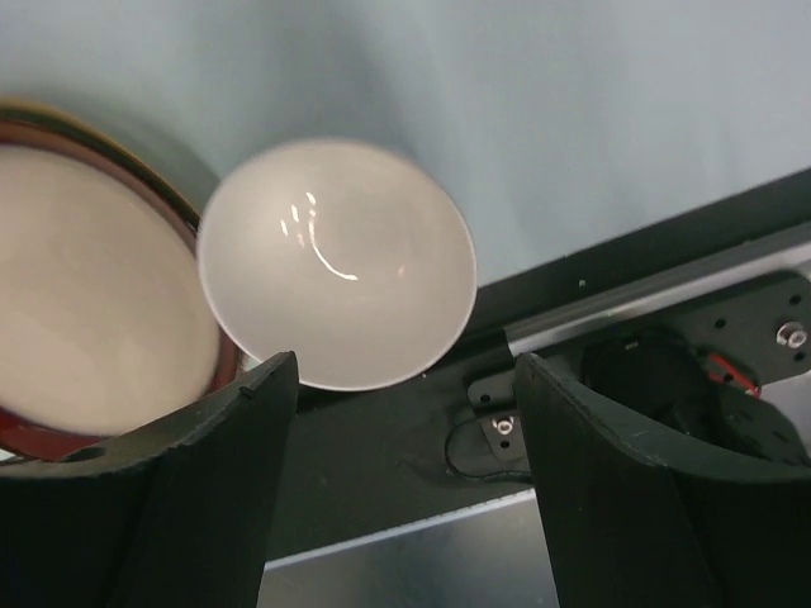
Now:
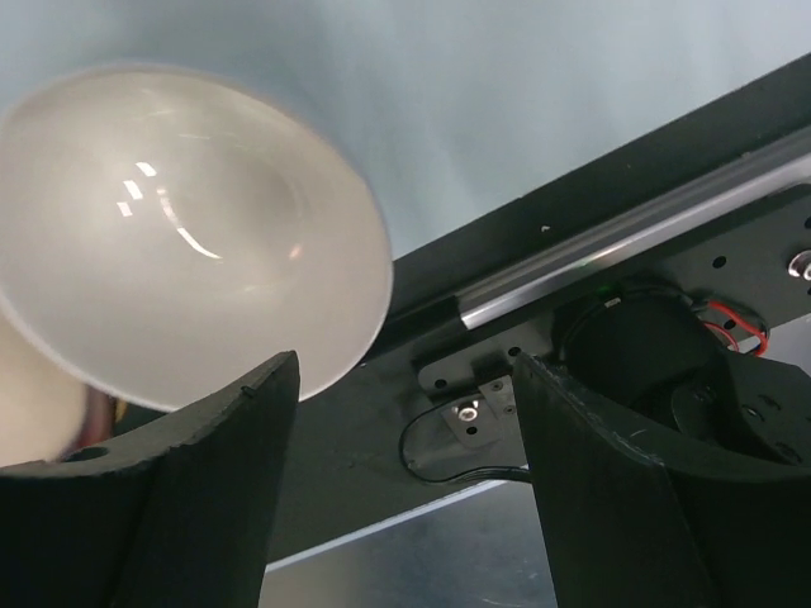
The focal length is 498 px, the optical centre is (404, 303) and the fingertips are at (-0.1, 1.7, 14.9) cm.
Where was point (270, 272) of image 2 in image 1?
[378, 286]
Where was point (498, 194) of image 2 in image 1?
[548, 251]
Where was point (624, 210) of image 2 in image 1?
[646, 275]
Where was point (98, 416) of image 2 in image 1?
[223, 377]
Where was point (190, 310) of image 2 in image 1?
[316, 309]
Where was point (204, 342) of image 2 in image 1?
[325, 333]
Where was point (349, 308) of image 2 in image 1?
[435, 319]
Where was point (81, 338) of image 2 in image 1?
[242, 316]
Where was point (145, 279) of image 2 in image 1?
[289, 281]
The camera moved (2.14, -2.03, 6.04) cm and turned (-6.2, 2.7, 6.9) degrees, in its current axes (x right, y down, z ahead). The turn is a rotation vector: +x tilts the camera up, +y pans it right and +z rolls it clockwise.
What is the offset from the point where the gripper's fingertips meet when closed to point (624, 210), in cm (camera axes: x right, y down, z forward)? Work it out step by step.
Match in image 1: (646, 275)
Lens distortion: small
Corrected for the turn = (646, 275) rotated by (6.2, -2.7, -6.9) degrees = (613, 194)
Disparity in y = 194 - 210 = -16 px
Pixels from centre = 194 - 303 = -109 px
Depth = (focal length * move down - pixels from centre * move ahead) / disparity = (498 * (-2.03) - (-109) * 6.04) / (-16) = (-1010.94 - (-658.36)) / (-16) = -352.58 / (-16) = 22.0 cm
Right of the camera = (x - centre x) * depth / focal length = (624 - 404) * 22.0 / 498 = 9.7 cm
Down from the camera = (y - centre y) * depth / focal length = (210 - 303) * 22.0 / 498 = -4.1 cm
Offset = (right, down, depth) - fingertips = (9.7, -4.1, 22.0) - (-0.1, 1.7, 14.9) = (9.8, -5.8, 7.1) cm
Is that point where the fingertips would close? no
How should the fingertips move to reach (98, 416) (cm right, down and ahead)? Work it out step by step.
Match in image 1: (223, 377)
Lens distortion: small
Corrected for the turn = (223, 377) rotated by (6.2, -2.7, -6.9) degrees = (206, 346)
Disparity in x = 206 - 98 = 108 px
Pixels from centre = 206 - 404 = -198 px
Depth = (focal length * move right - pixels from centre * move ahead) / disparity = (498 * 2.14 - (-198) * 6.04) / 108 = (1065.72 - (-1195.92)) / 108 = 2261.64 / 108 = 20.9 cm
Right of the camera = (x - centre x) * depth / focal length = (98 - 404) * 20.9 / 498 = -12.8 cm
Down from the camera = (y - centre y) * depth / focal length = (416 - 303) * 20.9 / 498 = 4.7 cm
Offset = (right, down, depth) - fingertips = (-12.8, 4.7, 20.9) - (-0.1, 1.7, 14.9) = (-12.7, 3.0, 6.0) cm
Is that point where the fingertips would close? no
